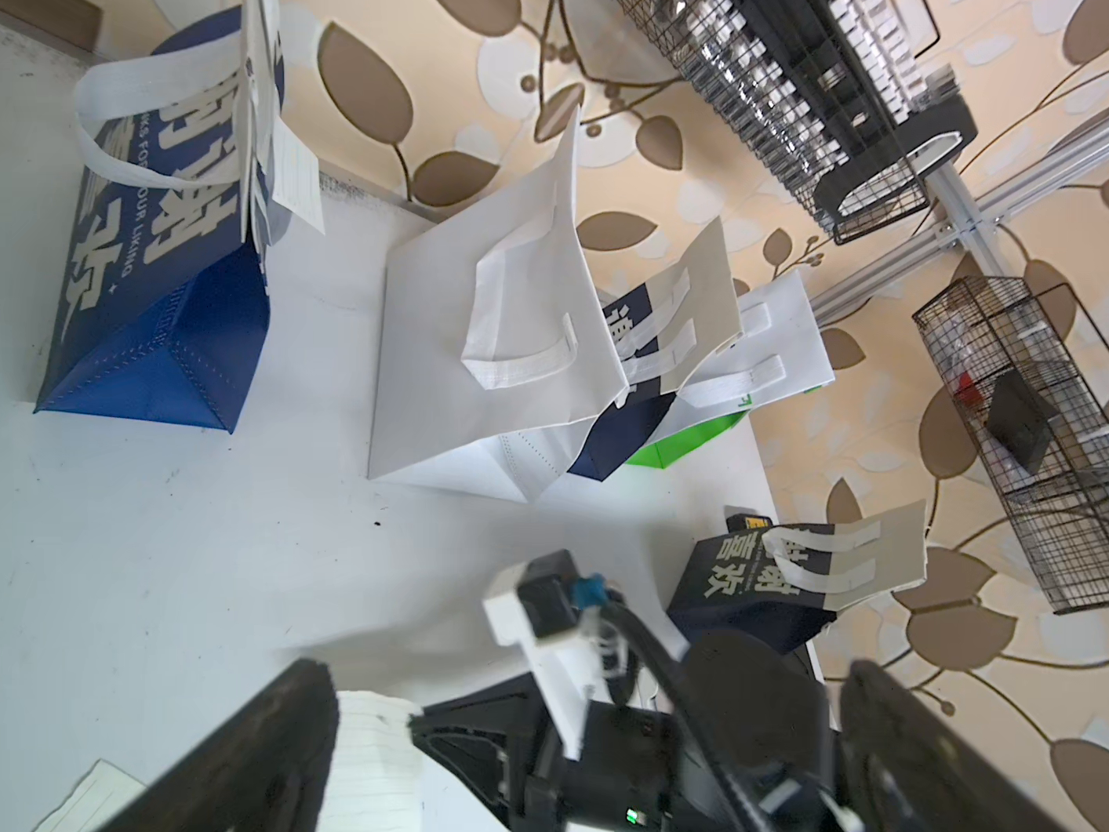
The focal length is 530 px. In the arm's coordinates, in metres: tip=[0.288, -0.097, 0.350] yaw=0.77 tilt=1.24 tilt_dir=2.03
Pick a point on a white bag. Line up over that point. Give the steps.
White bag: pixel (503, 376)
Going straight down, the gripper lands at: (189, 777)
Gap right in the image: about 0.086 m
Gap up in the image: about 0.228 m
Image right, in the arm's axes = (cos(yaw), sin(yaw)) = (cos(0.77), sin(0.77)) = (0.718, 0.696)
Image up, in the arm's axes = (-sin(yaw), cos(yaw)) = (-0.696, 0.718)
Move = gap right * image right + gap up * image up = 0.086 * (0.718, 0.696) + 0.228 * (-0.696, 0.718) = (-0.097, 0.224) m
New position = tip + move = (0.288, -0.097) + (-0.097, 0.224) = (0.191, 0.127) m
Distance to move = sqrt((-0.097)^2 + 0.224^2) = 0.244 m
Lined up to begin with (within 0.02 m)? 0.244 >= 0.02, so no
